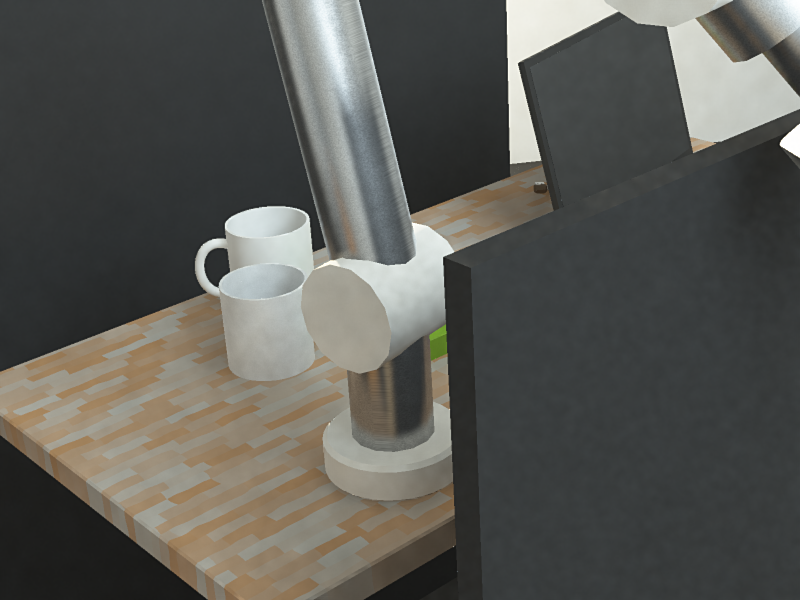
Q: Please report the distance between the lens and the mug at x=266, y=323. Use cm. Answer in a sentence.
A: The mug at x=266, y=323 sits 128 centimeters from the camera.
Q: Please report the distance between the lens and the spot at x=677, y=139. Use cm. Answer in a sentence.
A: The spot at x=677, y=139 sits 176 centimeters from the camera.
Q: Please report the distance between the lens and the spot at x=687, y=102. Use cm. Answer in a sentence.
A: The spot at x=687, y=102 sits 440 centimeters from the camera.
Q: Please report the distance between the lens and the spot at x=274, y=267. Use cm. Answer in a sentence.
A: The spot at x=274, y=267 sits 135 centimeters from the camera.
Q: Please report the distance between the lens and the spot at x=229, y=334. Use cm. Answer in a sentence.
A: The spot at x=229, y=334 sits 131 centimeters from the camera.
